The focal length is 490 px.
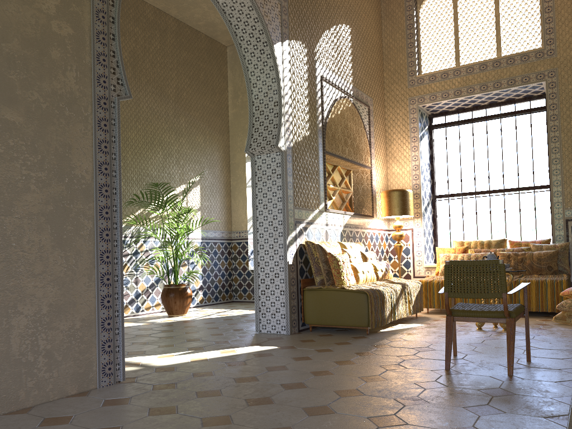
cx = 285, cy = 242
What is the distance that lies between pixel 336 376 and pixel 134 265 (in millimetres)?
7568

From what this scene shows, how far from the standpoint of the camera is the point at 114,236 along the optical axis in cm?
537

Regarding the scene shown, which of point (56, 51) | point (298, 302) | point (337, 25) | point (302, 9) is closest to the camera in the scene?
point (56, 51)

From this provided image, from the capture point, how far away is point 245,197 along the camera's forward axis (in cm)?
1503

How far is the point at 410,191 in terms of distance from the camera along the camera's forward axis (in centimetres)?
1144

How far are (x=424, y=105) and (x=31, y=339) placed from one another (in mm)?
10555

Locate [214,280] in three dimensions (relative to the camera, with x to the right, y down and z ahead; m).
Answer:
(-2.10, 1.11, 14.49)

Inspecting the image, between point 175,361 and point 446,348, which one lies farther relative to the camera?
point 175,361

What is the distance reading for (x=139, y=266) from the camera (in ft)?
39.9

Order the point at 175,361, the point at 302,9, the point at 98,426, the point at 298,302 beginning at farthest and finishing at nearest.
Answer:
the point at 302,9 > the point at 298,302 > the point at 175,361 > the point at 98,426

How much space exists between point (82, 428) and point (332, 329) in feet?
18.0

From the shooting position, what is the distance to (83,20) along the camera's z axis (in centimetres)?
516

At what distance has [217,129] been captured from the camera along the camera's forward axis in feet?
49.0

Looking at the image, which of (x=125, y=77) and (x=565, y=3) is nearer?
(x=125, y=77)

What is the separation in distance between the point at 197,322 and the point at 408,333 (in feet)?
14.7

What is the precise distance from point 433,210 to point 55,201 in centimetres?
1020

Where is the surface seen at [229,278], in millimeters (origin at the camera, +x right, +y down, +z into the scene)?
(-1730, 1108, 15088)

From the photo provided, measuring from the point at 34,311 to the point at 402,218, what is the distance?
9.53 m

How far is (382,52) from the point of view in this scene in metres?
12.7

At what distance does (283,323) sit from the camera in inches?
329

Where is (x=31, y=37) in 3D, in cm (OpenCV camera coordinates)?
(-240, -193, 466)

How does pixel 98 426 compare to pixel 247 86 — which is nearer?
pixel 98 426

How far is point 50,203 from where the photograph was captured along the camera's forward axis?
4753 millimetres
